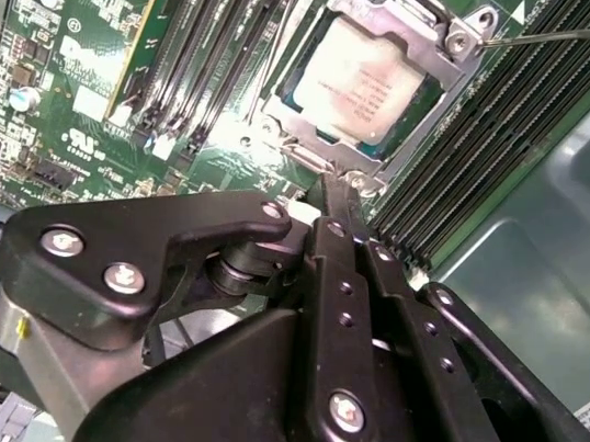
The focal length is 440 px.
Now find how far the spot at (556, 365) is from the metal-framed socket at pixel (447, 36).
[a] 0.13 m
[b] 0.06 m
[a]
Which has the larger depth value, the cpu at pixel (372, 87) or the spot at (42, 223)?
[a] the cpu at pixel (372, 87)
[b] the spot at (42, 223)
[a]
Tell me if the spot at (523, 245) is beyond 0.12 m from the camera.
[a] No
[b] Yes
[b]
